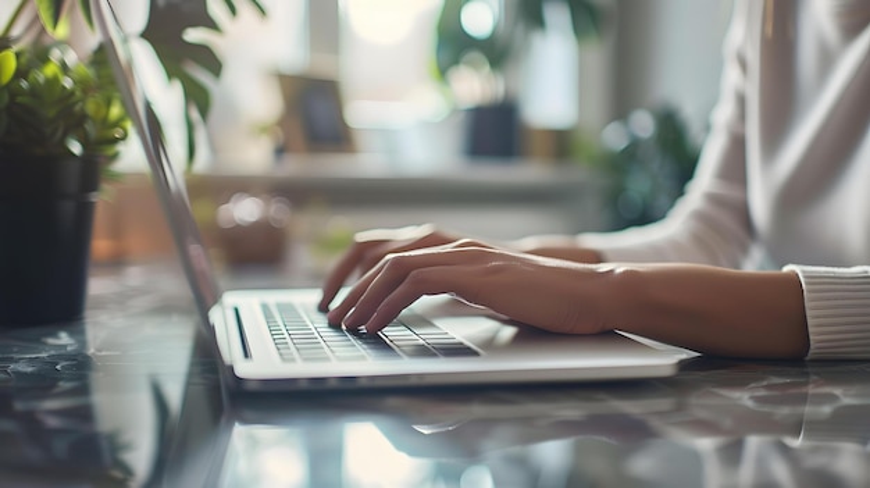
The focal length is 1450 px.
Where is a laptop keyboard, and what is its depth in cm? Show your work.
Pixel: (356, 345)
Edge pixels: (270, 331), (478, 353)
Apparent span = sqrt((478 - 270)**2 + (353 - 331)**2) = 209 px
Real span ~ 12.5 cm
Depth = focal length * real span / apparent span = 1450 * 12.5 / 209 = 86.7 cm
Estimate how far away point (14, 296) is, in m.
1.035
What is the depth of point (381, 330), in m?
0.900
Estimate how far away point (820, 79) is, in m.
1.230
